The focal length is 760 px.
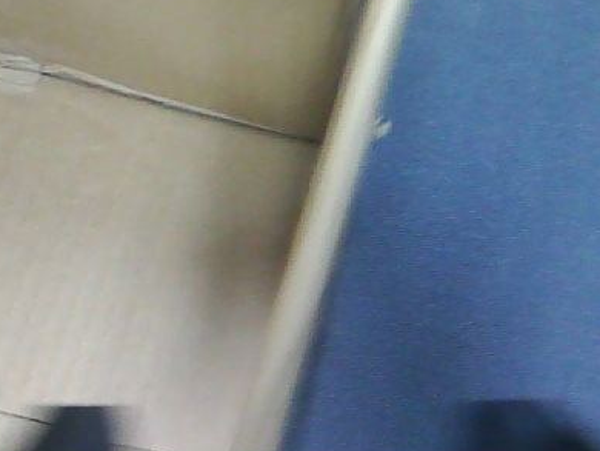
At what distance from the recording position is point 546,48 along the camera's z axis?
0.385 metres

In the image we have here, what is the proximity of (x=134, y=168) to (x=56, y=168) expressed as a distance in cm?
3.6

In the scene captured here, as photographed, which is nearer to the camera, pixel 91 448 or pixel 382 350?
pixel 91 448

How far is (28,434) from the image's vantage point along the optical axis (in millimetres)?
277

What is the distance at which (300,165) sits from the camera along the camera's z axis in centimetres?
33.7

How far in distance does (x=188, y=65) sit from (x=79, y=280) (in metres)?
0.101

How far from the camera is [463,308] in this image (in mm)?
335

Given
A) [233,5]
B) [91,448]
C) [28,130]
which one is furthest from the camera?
[28,130]

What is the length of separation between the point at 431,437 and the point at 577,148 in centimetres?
15.7

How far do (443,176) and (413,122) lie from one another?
0.099 feet

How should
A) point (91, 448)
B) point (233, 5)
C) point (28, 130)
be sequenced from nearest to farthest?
point (91, 448) → point (233, 5) → point (28, 130)

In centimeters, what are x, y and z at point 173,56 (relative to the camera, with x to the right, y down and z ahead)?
(-5.1, -6.8, 30.6)

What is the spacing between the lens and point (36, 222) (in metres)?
0.330

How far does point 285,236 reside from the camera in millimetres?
324

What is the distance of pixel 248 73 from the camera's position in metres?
0.305

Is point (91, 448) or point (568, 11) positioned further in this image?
point (568, 11)

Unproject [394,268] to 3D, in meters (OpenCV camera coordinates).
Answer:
(0.042, 0.019, 0.336)

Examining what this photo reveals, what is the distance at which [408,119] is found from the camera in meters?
0.363

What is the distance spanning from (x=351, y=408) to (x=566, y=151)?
0.534ft

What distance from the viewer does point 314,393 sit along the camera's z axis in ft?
1.006

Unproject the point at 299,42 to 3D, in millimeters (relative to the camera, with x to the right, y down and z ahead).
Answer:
(0, -65, 274)

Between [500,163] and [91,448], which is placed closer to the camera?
[91,448]

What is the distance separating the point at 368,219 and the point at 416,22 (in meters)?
0.110
